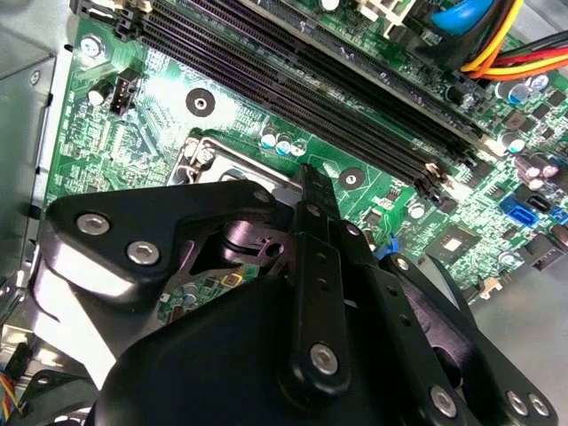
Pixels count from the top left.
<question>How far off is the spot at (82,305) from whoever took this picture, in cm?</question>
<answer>Around 6.7 centimetres</answer>
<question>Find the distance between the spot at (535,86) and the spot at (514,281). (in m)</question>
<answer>Around 0.118 metres</answer>
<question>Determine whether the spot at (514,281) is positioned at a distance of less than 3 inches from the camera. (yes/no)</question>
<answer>No</answer>
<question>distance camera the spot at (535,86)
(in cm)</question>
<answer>Around 13.7 centimetres</answer>
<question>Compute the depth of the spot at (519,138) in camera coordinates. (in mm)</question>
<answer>Around 146 millimetres</answer>
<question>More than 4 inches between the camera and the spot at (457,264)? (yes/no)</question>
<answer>Yes</answer>
